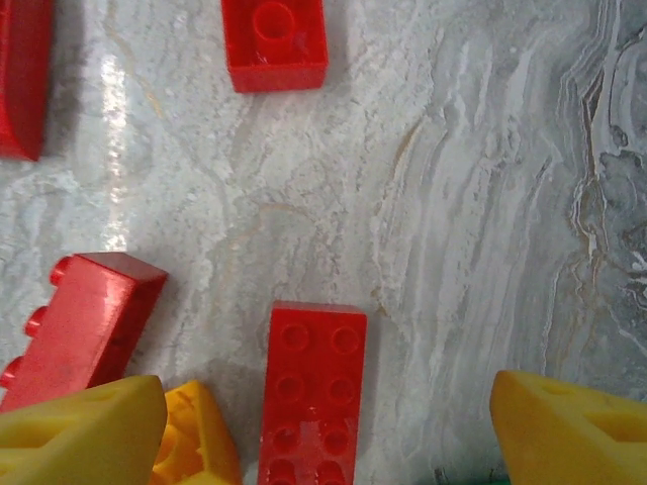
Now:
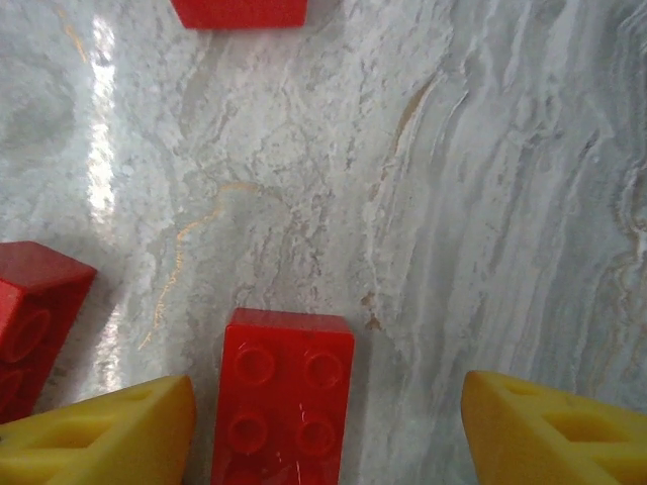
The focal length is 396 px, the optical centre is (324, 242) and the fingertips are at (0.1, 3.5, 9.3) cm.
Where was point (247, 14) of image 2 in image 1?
[279, 80]
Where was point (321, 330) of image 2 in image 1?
[343, 312]
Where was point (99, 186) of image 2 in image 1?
[170, 209]
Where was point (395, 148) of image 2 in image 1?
[393, 174]
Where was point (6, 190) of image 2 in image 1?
[102, 214]
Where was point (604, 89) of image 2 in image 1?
[552, 125]
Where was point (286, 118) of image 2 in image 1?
[309, 155]
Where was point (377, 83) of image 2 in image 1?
[378, 126]
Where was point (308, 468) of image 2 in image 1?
[335, 417]
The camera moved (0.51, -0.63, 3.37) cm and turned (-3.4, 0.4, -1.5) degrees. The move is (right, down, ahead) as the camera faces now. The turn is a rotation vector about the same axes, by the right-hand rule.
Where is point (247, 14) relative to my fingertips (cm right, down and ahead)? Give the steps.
In image 1: (279, 80)
Lens distortion: small
With the camera's turn undone = (279, 80) rotated by (3.4, -0.4, 1.5) degrees = (280, 51)
Parallax in y = 51 - 14 = 37 px
Pixels from centre = 51 - 242 = -191 px
Depth = (focal length · move down - pixels from centre · move ahead) / parallax = (396 · (-0.63) - (-191) · 3.37) / 37 = (-249.48 - (-643.67)) / 37 = 394.19 / 37 = 10.7 cm
Right of the camera = (x - centre x) · depth / focal length = (247 - 324) · 10.7 / 396 = -2.1 cm
Down from the camera = (y - centre y) · depth / focal length = (14 - 242) · 10.7 / 396 = -6.2 cm
Offset = (right, down, depth) - fingertips = (-2.1, -6.2, 10.7) - (0.1, 3.5, 9.3) = (-2.2, -9.7, 1.4) cm
Is that point where the fingertips would close? no
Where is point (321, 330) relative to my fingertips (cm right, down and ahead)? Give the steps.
In image 1: (343, 312)
Lens distortion: small
With the camera's turn undone = (343, 312) rotated by (3.4, -0.4, 1.5) degrees = (339, 288)
Parallax in y = 288 - 330 = -42 px
Pixels from centre = 288 - 242 = 46 px
Depth = (focal length · move down - pixels from centre · move ahead) / parallax = (396 · (-0.63) - 46 · 3.37) / (-42) = (-249.48 - 155.02) / (-42) = -404.5 / (-42) = 9.6 cm
Right of the camera = (x - centre x) · depth / focal length = (321 - 324) · 9.6 / 396 = -0.1 cm
Down from the camera = (y - centre y) · depth / focal length = (330 - 242) · 9.6 / 396 = 2.1 cm
Offset = (right, down, depth) - fingertips = (-0.1, 2.1, 9.6) - (0.1, 3.5, 9.3) = (-0.2, -1.4, 0.3) cm
Is that point where the fingertips would close? maybe
